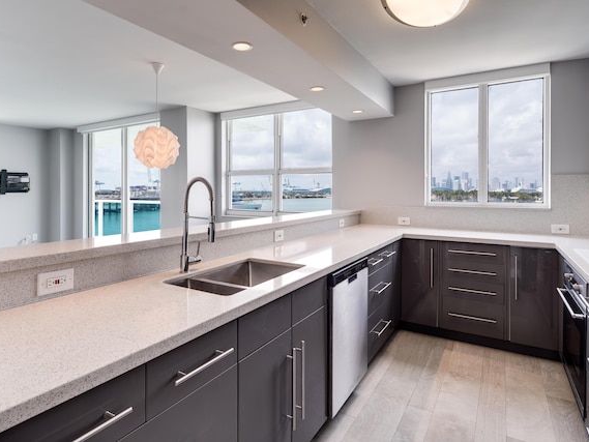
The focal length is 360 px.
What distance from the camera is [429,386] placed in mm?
2323

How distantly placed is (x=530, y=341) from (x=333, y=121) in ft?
9.70

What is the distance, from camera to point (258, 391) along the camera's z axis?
4.32ft

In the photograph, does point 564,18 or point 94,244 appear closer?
point 94,244

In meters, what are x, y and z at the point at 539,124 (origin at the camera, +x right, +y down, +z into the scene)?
(2.26, -0.89, 3.24)

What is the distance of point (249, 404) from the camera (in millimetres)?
1273

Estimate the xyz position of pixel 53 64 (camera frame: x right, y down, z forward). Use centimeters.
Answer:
(-231, -150, 349)

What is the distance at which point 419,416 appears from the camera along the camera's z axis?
6.61ft

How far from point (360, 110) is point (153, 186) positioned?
12.8 ft

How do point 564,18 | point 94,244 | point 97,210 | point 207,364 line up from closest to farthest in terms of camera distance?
point 207,364 < point 94,244 < point 564,18 < point 97,210

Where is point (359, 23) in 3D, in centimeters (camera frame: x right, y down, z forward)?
(45, -135, 243)

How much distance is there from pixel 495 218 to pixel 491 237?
0.61 meters

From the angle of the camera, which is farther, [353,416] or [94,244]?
[353,416]

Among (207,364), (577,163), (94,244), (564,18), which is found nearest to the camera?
(207,364)

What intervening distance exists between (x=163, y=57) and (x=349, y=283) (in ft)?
8.76

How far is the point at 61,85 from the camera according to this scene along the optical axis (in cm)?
414

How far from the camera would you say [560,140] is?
3070 mm

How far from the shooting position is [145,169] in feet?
19.9

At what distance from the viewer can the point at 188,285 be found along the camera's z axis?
5.57 feet

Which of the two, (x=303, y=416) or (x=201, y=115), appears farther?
(x=201, y=115)

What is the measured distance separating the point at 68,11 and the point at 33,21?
1.16ft

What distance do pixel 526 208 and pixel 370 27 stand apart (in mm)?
2147

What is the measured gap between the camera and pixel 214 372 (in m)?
1.12
